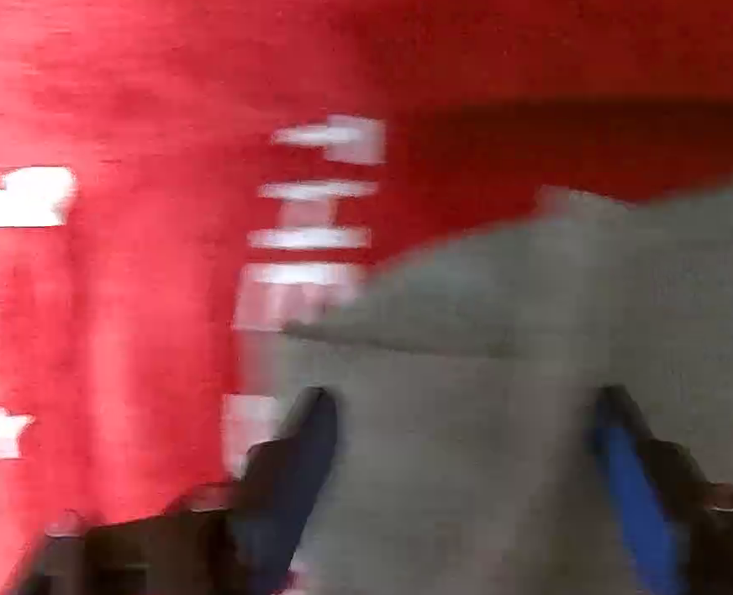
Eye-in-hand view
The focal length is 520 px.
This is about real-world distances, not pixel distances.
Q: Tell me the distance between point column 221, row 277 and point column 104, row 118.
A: The actual distance between point column 221, row 277 and point column 104, row 118 is close to 3.0 inches.
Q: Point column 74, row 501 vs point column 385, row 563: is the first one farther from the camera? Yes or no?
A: yes
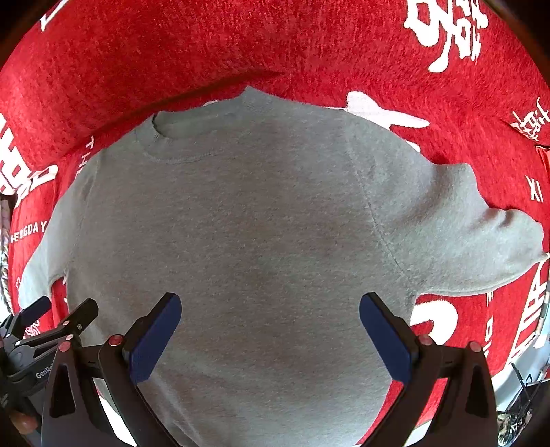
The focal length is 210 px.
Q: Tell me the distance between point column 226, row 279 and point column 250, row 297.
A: The actual distance between point column 226, row 279 and point column 250, row 297 is close to 0.9 inches.
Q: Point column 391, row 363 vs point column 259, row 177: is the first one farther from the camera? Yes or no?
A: no
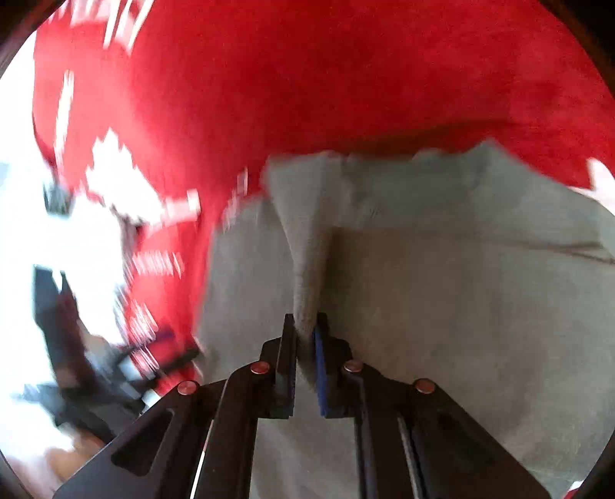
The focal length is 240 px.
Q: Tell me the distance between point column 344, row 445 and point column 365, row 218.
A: The actual distance between point column 344, row 445 and point column 365, row 218 is close to 6.6 inches.
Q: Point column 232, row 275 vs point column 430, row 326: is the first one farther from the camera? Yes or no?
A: yes
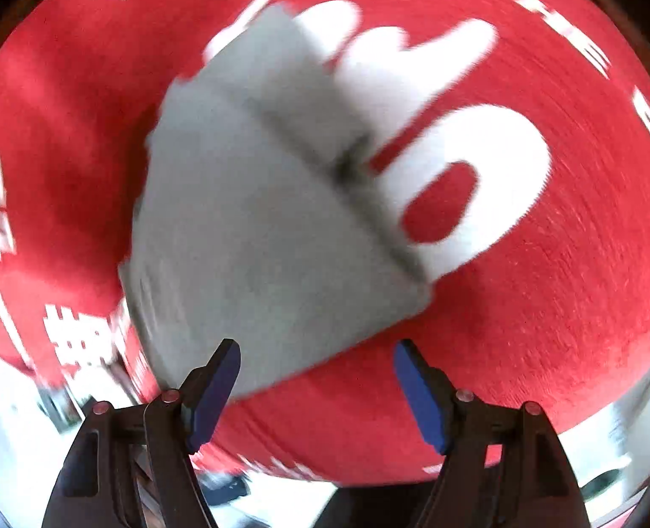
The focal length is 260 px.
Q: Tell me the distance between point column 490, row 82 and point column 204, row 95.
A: The actual distance between point column 490, row 82 and point column 204, row 95 is close to 8.8 inches.
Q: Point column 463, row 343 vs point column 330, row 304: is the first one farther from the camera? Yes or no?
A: no
